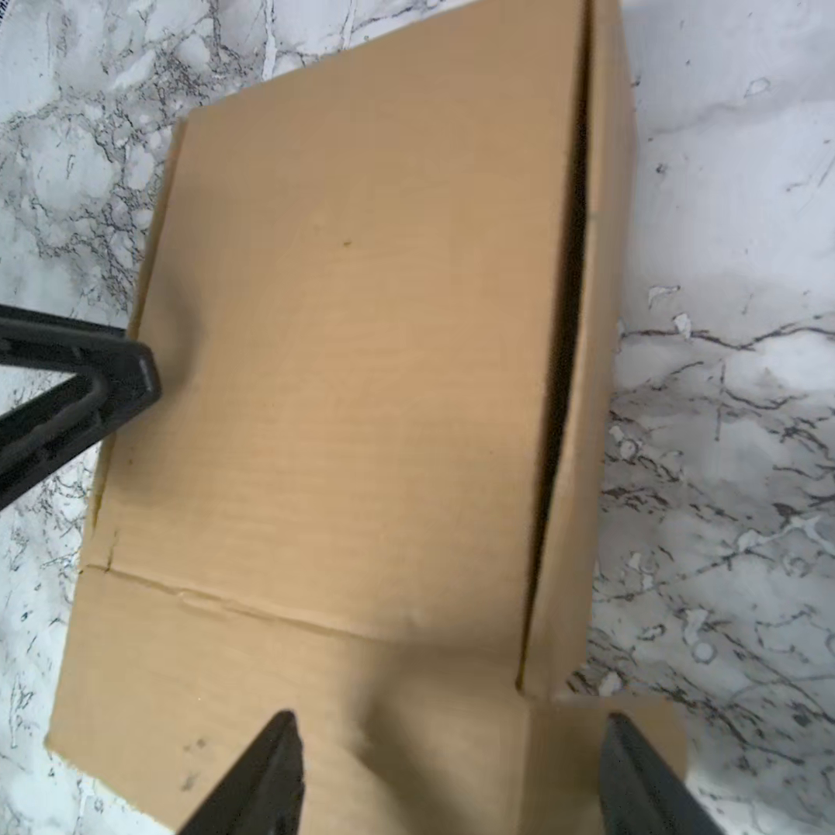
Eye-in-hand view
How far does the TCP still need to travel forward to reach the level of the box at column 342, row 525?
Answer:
0.037 m
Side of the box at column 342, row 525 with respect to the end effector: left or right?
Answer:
left
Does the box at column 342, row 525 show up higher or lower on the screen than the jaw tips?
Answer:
higher
